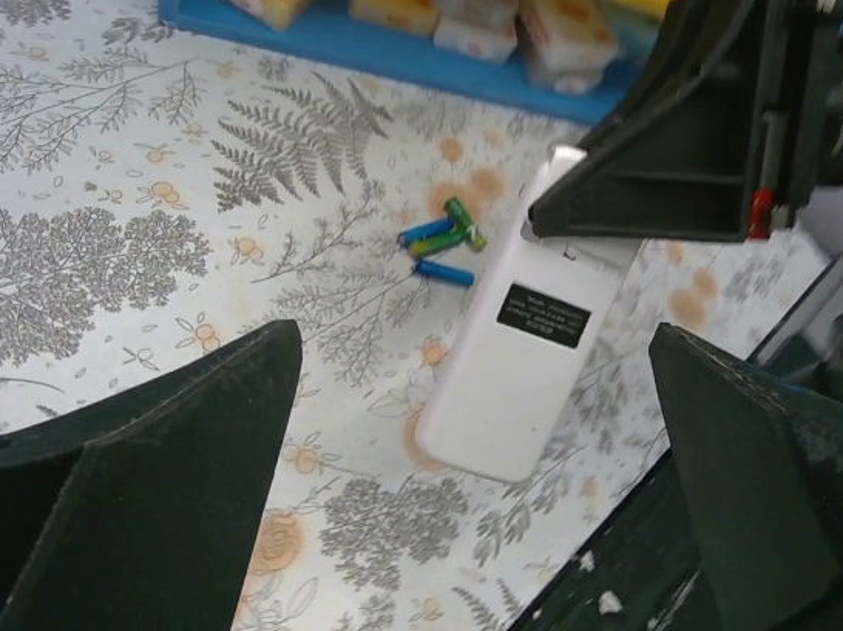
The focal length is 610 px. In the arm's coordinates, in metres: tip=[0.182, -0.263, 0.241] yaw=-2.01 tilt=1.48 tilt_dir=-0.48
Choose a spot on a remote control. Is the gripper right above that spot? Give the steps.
Remote control: pixel (502, 392)
Where the gripper would land: (277, 509)
Offset right in the picture ≈ 0.054 m
Offset up in the picture ≈ 0.026 m
Picture right, in the arm's axes = (cos(yaw), sin(yaw)) = (cos(-2.01), sin(-2.01)) = (-0.425, -0.905)
Picture up, in the arm's axes = (-sin(yaw), cos(yaw)) = (0.905, -0.425)
Move = offset right * picture right + offset up * picture up = 0.054 * (-0.425, -0.905) + 0.026 * (0.905, -0.425) = (0.001, -0.060) m
Target = tip + move = (0.182, -0.263) + (0.001, -0.060) = (0.183, -0.323) m
Distance to move = sqrt(0.001^2 + (-0.060)^2) = 0.060 m
Lined up (within 0.02 m)? 0.060 >= 0.02, so no
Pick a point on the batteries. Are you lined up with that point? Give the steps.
Batteries: pixel (437, 239)
Where the gripper would land: (277, 509)
Offset right in the picture ≈ 0.071 m
Offset up in the picture ≈ 0.183 m
Picture right, in the arm's axes = (cos(yaw), sin(yaw)) = (cos(-2.01), sin(-2.01)) = (-0.425, -0.905)
Picture up, in the arm's axes = (-sin(yaw), cos(yaw)) = (0.905, -0.425)
Move = offset right * picture right + offset up * picture up = 0.071 * (-0.425, -0.905) + 0.183 * (0.905, -0.425) = (0.135, -0.142) m
Target = tip + move = (0.182, -0.263) + (0.135, -0.142) = (0.317, -0.405) m
Distance to move = sqrt(0.135^2 + (-0.142)^2) = 0.196 m
Lined up (within 0.02 m)? 0.196 >= 0.02, so no
